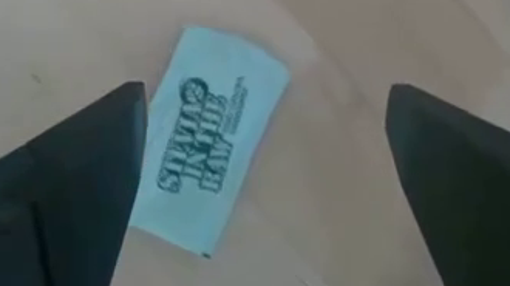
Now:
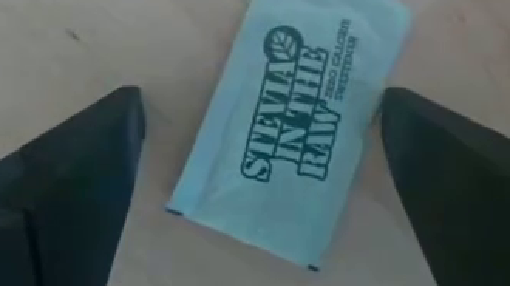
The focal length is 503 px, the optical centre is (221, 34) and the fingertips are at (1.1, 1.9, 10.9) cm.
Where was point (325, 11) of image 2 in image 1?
[226, 69]
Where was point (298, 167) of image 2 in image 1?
[200, 182]
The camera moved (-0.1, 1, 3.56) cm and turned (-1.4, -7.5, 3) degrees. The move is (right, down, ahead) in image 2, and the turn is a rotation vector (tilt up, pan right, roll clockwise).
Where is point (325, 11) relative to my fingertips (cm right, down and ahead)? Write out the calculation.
In image 1: (226, 69)
Lens distortion: small
Without the rotation = (226, 69) rotated by (1.4, 7.5, -3) degrees = (294, 55)
Parallax in y = 55 - 11 = 44 px
Pixels from centre = 55 - 34 = 21 px
Depth = (focal length · move down - pixels from centre · move ahead) / parallax = (503 · 1 - 21 · 3.56) / 44 = (503 - 74.76) / 44 = 428.24 / 44 = 9.7 cm
Right of the camera = (x - centre x) · depth / focal length = (325 - 221) · 9.7 / 503 = 2.0 cm
Down from the camera = (y - centre y) · depth / focal length = (11 - 34) · 9.7 / 503 = -0.4 cm
From the fingertips = (right, down, depth) - fingertips = (2.0, -0.4, 9.7) - (1.1, 1.9, 10.9) = (0.9, -2.3, -1.2) cm
Is that point where the fingertips would close? no
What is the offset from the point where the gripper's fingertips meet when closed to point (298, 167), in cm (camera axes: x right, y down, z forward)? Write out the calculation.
In image 1: (200, 182)
Lens distortion: small
Without the rotation = (200, 182) rotated by (1.4, 7.5, -3) degrees = (273, 168)
Parallax in x = 273 - 298 = -25 px
Pixels from centre = 273 - 221 = 52 px
Depth = (focal length · move right - pixels from centre · move ahead) / parallax = (503 · (-0.1) - 52 · 3.56) / (-25) = (-50.3 - 185.12) / (-25) = -235.42 / (-25) = 9.4 cm
Right of the camera = (x - centre x) · depth / focal length = (298 - 221) · 9.4 / 503 = 1.4 cm
Down from the camera = (y - centre y) · depth / focal length = (167 - 34) · 9.4 / 503 = 2.5 cm
From the fingertips = (right, down, depth) - fingertips = (1.4, 2.5, 9.4) - (1.1, 1.9, 10.9) = (0.3, 0.6, -1.5) cm
Is that point where the fingertips would close? yes
